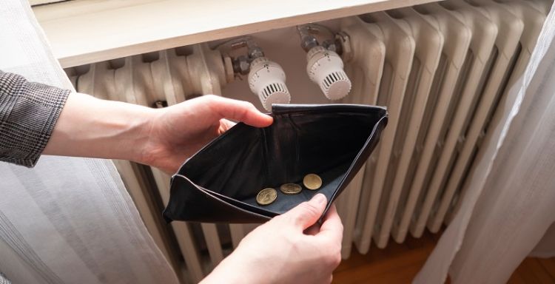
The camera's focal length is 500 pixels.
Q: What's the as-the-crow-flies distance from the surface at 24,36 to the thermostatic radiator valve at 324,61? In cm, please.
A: 32.4 cm
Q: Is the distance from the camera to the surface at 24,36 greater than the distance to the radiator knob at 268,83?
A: no
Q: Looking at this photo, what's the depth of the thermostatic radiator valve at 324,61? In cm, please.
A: 60.5 cm
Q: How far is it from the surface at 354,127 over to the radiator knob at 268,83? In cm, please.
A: 12.6 cm
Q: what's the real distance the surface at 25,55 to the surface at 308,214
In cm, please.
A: 30.7 cm
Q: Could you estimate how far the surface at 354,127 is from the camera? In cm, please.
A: 52.5 cm
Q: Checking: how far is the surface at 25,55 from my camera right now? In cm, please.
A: 47.3 cm
